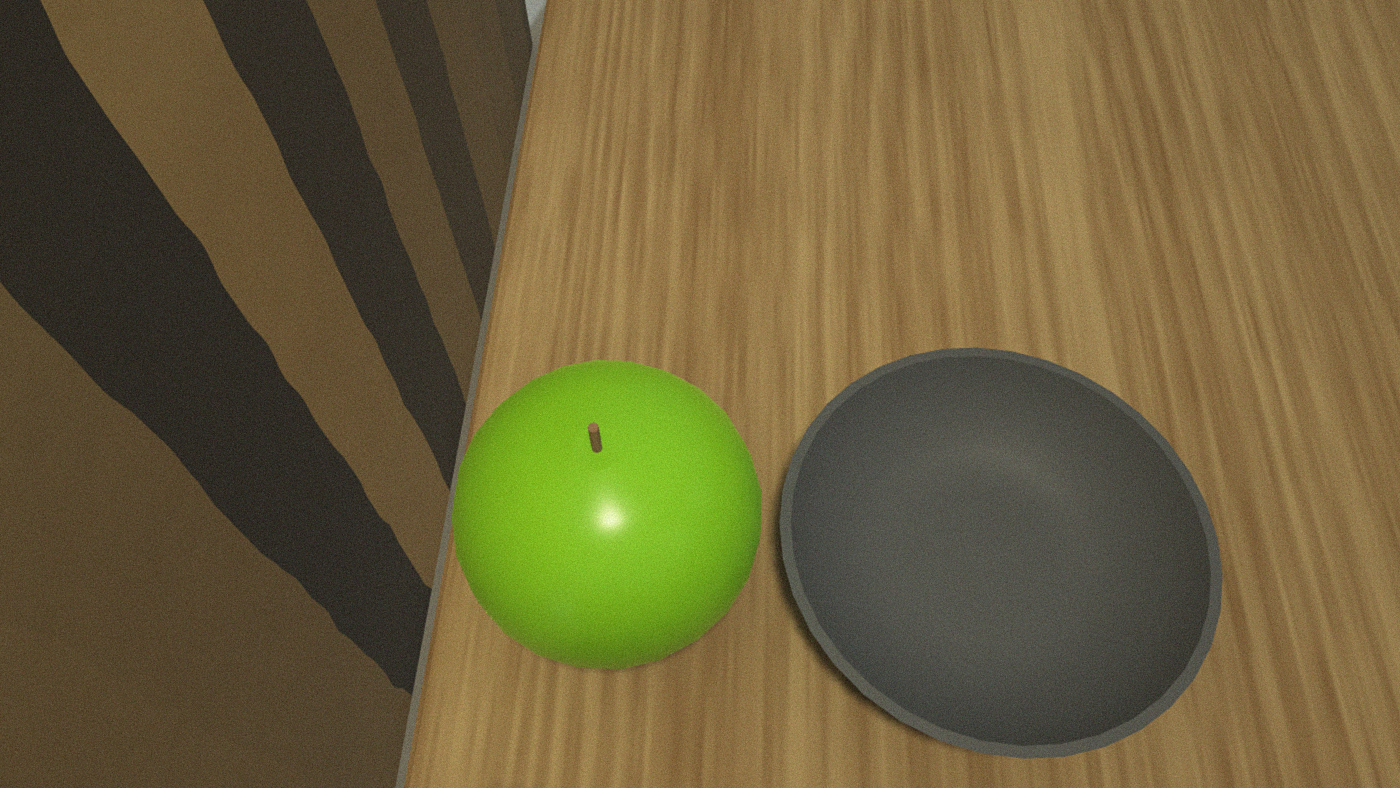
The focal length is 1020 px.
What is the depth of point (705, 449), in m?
0.246
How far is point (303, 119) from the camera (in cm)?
66.9
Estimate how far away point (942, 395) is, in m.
0.312
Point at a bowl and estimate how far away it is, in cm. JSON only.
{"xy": [1001, 553], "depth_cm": 30.1}
